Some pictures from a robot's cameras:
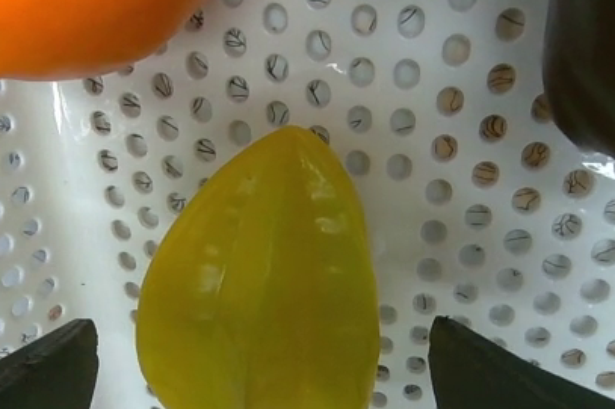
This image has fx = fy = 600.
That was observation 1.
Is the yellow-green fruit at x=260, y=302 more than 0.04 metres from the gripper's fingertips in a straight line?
No
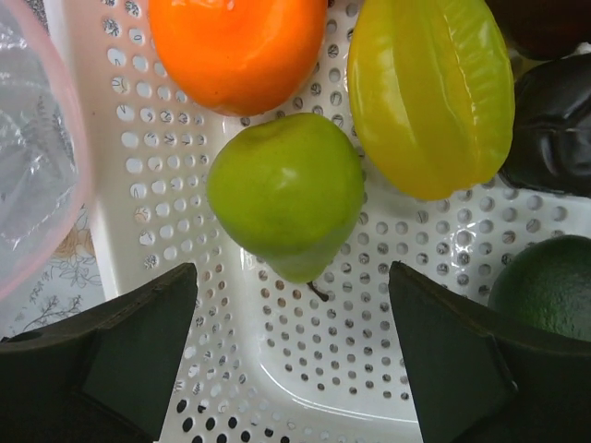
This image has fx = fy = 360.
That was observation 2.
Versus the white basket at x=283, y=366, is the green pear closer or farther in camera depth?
Closer
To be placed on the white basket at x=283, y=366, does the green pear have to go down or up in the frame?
Down
